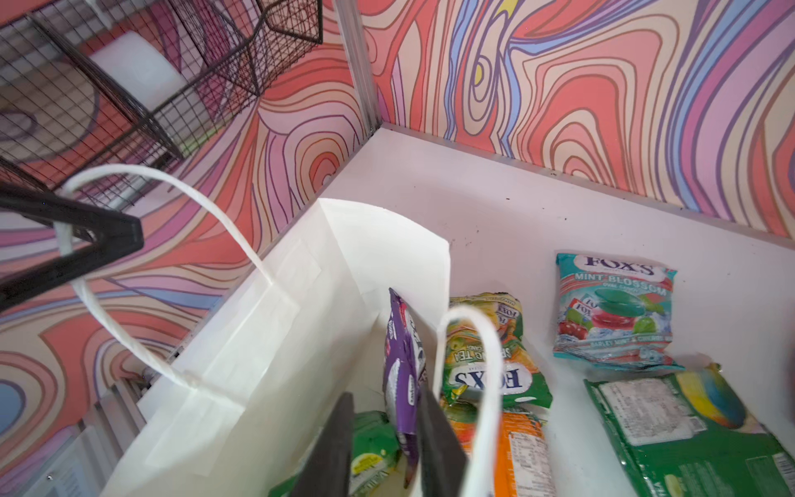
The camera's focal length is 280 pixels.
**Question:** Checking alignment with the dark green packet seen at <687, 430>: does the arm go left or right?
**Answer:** From what I can see, right.

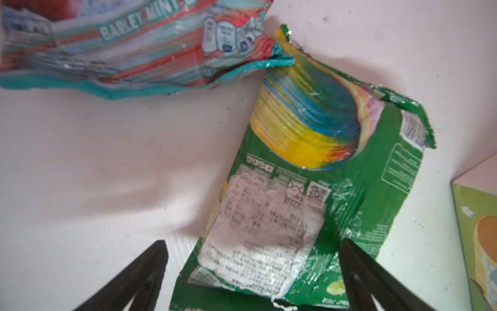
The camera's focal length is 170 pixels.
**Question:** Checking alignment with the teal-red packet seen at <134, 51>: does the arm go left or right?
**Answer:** From what I can see, left.

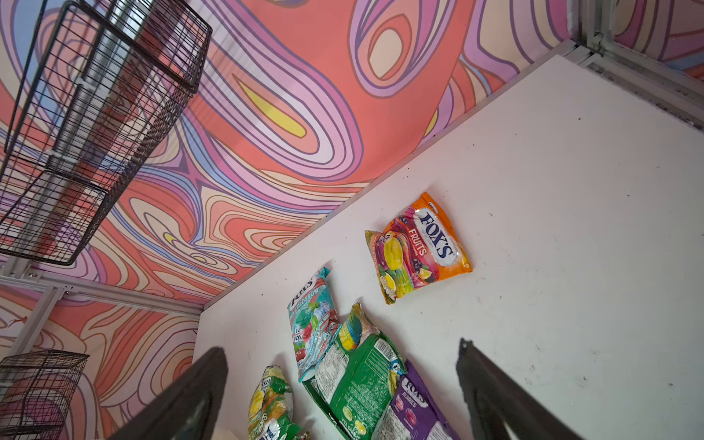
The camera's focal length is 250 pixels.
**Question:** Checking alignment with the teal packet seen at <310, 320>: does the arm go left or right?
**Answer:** From what I can see, left.

